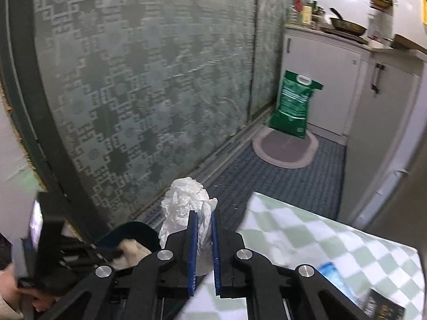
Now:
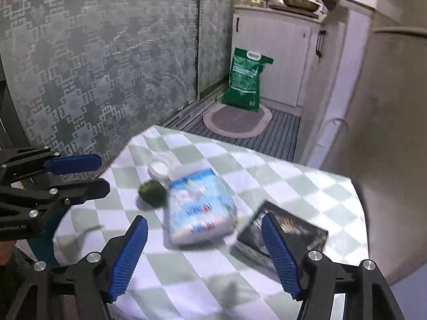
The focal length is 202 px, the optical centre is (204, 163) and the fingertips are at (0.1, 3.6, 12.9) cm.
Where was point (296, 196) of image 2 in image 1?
[384, 275]
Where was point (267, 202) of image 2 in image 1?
[371, 290]
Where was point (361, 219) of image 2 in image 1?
[422, 290]
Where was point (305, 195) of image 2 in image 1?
[390, 273]
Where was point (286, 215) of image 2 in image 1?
[382, 300]
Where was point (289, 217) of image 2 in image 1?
[384, 302]
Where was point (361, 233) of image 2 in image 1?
[420, 302]
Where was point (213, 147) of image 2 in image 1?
[321, 227]
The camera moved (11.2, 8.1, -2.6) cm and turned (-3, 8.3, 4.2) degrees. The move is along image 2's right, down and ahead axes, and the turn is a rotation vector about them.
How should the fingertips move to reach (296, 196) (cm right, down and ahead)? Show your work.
Match in image 1: (384, 275)
Lens distortion: too large to triangulate
Depth by eye ≈ 21.2 cm
Right of the camera ≈ 10.5 cm
Down from the camera ≈ 3.8 cm
From the fingertips = (right, down, depth) - fingertips = (10.5, 3.8, 21.2) - (0.1, 3.6, 12.9) = (10.4, 0.2, 8.3) cm
If I closed now, would that point be between the fingertips? no
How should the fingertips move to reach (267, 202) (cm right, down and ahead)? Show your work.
Match in image 1: (371, 290)
Lens distortion: too large to triangulate
Depth by eye ≈ 18.4 cm
Right of the camera ≈ 6.0 cm
Down from the camera ≈ 3.7 cm
From the fingertips = (right, down, depth) - fingertips = (6.0, 3.7, 18.4) - (0.1, 3.6, 12.9) = (5.9, 0.1, 5.5) cm
If I closed now, would that point be between the fingertips? no
